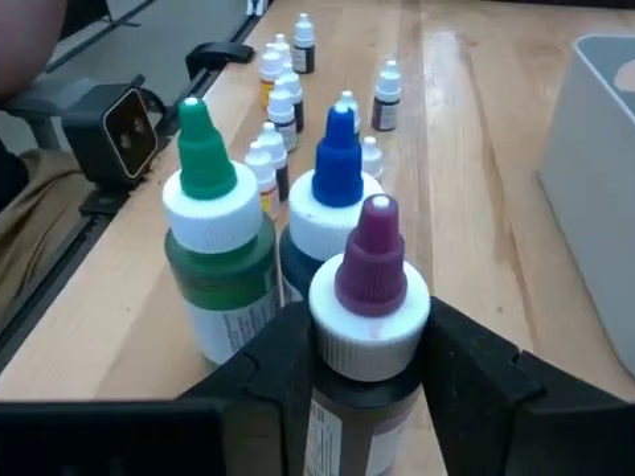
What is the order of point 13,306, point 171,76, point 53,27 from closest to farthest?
point 13,306 → point 53,27 → point 171,76

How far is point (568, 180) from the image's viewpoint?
23.7 cm

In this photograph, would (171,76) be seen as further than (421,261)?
Yes

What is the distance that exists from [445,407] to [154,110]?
322 millimetres

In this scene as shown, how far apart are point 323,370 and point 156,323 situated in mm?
131

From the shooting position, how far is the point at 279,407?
0.061m

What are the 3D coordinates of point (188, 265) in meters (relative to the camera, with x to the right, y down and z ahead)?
(-0.037, 0.008, 0.125)

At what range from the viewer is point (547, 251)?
0.234m

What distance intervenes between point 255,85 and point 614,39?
26.3 cm

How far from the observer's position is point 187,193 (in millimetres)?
117

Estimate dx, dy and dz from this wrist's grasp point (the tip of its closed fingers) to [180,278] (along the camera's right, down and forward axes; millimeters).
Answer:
(-54, -7, 22)

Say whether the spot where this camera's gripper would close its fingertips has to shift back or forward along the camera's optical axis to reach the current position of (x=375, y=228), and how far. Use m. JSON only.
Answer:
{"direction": "back", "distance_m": 0.025}

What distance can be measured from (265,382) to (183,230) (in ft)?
0.216

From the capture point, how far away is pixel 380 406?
0.310 ft

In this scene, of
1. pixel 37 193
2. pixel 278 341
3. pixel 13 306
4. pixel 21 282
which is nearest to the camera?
pixel 278 341

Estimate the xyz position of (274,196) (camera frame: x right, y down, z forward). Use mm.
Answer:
(-24, -23, 243)

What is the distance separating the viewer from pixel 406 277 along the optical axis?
0.321ft

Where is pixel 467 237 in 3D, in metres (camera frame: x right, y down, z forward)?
(0.085, 0.000, 0.242)

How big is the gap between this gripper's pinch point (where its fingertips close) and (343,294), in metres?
0.019

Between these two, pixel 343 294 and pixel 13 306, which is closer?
pixel 343 294

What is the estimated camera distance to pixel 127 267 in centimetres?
22.8

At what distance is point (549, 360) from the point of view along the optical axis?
18.7 centimetres

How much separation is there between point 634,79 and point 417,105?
0.697ft

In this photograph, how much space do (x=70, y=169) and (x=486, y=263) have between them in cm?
59.5

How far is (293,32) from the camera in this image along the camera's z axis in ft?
1.535

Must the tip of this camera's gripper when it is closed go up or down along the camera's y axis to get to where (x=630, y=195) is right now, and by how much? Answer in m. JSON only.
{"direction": "up", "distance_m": 0.037}

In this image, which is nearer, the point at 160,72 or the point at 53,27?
the point at 53,27
